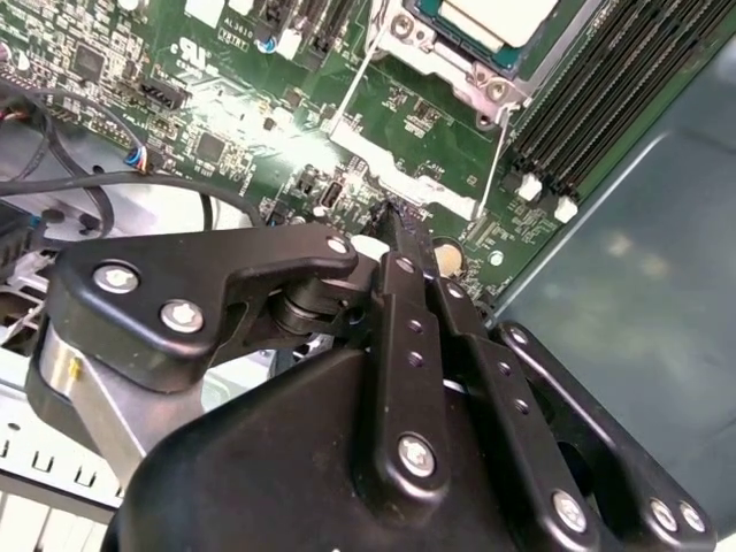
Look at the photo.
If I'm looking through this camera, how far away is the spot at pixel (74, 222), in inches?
9.7
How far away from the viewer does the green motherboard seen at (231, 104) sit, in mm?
199
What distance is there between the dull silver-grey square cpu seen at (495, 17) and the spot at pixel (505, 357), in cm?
13.6
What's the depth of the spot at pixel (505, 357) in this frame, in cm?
10.1
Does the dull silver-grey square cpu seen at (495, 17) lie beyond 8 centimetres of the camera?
Yep
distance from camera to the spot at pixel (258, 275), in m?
0.092
